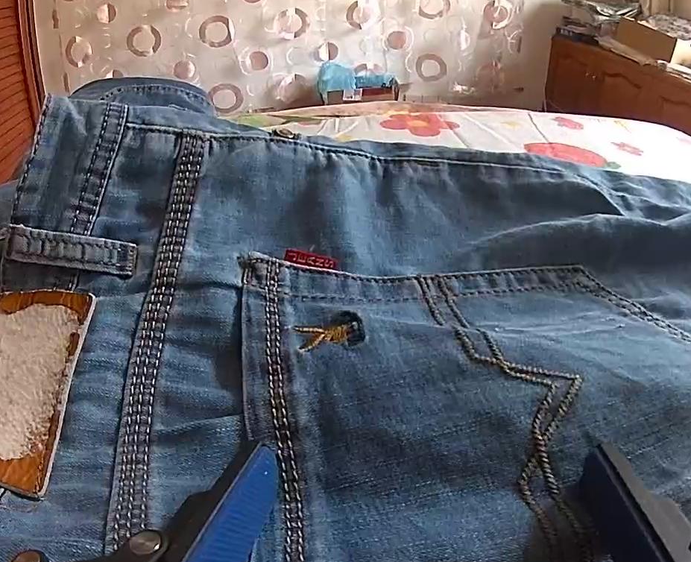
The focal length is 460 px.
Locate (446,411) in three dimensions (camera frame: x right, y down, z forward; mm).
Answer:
(26, 33, 113)

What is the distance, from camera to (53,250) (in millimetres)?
146

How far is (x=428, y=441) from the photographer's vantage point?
108 millimetres

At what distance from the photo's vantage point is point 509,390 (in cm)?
11.5

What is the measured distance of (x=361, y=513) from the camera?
0.317 ft

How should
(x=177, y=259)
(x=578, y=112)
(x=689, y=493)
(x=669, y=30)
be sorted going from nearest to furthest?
(x=689, y=493) → (x=177, y=259) → (x=669, y=30) → (x=578, y=112)

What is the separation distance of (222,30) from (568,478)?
2.077 metres

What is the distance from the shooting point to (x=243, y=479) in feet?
0.302

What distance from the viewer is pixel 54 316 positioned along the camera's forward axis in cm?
13.7

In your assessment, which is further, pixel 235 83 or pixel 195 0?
pixel 235 83

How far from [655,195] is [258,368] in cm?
21.9

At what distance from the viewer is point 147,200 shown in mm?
169

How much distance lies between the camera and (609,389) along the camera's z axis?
4.24 inches

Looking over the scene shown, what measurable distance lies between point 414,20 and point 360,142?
6.454 feet

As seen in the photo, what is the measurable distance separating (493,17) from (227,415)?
2.201m

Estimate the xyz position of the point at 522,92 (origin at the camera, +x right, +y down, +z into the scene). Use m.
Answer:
(0.820, -0.953, 2.025)

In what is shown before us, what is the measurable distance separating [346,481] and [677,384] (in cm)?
9.6

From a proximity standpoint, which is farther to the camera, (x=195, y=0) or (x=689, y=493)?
(x=195, y=0)

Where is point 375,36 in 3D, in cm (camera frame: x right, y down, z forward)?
(8.7, -108.7, 185.5)

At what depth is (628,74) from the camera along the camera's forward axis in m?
1.482

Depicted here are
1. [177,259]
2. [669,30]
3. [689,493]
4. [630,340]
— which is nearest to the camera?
[689,493]

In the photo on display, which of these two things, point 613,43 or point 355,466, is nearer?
point 355,466

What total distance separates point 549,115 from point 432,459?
0.427m
